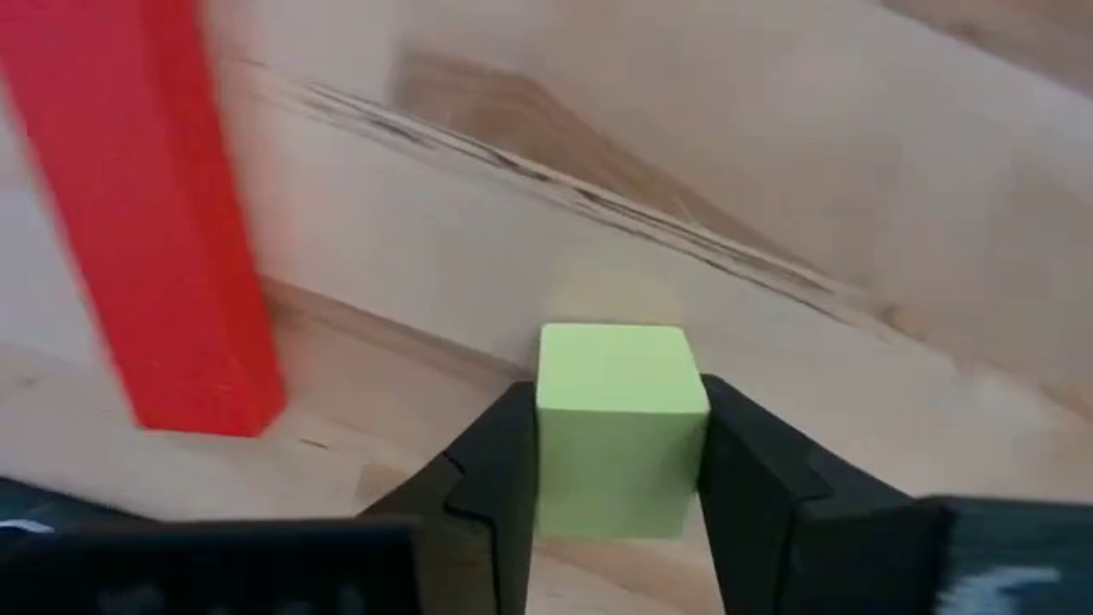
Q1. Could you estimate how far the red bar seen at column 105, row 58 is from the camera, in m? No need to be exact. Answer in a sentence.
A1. Measured from the camera, the red bar seen at column 105, row 58 is 0.09 metres away.

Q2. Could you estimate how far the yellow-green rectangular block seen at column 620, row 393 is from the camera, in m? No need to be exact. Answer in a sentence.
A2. Measured from the camera, the yellow-green rectangular block seen at column 620, row 393 is 0.09 metres away.

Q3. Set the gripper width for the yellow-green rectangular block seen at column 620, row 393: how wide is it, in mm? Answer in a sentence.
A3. The width across the yellow-green rectangular block seen at column 620, row 393 works out to 28 millimetres.

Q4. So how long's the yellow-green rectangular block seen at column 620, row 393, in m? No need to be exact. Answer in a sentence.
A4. The longest visible dimension of the yellow-green rectangular block seen at column 620, row 393 is 0.04 metres.

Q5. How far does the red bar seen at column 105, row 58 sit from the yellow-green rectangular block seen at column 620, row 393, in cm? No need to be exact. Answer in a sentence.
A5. The real-world distance between the yellow-green rectangular block seen at column 620, row 393 and the red bar seen at column 105, row 58 is approximately 10 centimetres.

